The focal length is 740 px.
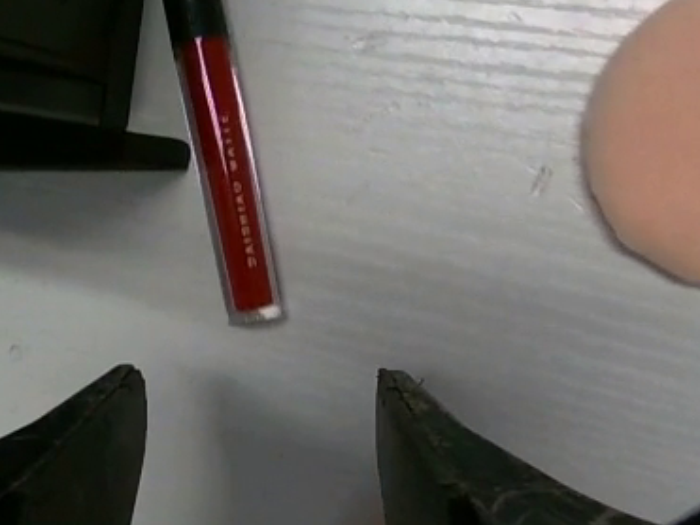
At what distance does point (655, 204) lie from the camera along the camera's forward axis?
6.15 inches

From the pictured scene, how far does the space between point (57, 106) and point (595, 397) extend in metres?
0.130

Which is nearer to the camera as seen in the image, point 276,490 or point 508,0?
point 508,0

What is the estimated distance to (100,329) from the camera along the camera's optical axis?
189 millimetres

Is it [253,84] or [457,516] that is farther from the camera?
[253,84]

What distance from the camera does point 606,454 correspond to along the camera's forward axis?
0.168 meters

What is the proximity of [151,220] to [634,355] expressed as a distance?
4.61 inches

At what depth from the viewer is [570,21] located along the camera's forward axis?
0.161 m

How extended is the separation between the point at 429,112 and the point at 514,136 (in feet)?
0.063

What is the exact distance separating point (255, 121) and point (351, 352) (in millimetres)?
59

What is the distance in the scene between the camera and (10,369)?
7.72 inches

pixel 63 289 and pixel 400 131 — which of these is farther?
pixel 63 289

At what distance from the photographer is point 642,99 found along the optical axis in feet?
0.508

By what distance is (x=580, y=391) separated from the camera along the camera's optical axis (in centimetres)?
16.8

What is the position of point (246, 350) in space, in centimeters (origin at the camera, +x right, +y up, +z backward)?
(-2.6, -2.2, -18.2)

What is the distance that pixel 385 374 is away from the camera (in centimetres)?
14.0

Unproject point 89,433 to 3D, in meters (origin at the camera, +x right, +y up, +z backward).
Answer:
(-0.038, -0.025, -0.104)

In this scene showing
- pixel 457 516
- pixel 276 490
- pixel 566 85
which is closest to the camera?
pixel 457 516

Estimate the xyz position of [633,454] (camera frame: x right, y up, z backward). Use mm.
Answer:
(62, -43, -167)

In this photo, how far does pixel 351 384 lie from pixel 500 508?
0.332 ft

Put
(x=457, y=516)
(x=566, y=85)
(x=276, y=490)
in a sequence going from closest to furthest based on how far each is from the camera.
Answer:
(x=457, y=516) < (x=566, y=85) < (x=276, y=490)

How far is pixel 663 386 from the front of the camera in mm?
165

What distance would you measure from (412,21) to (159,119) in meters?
0.064
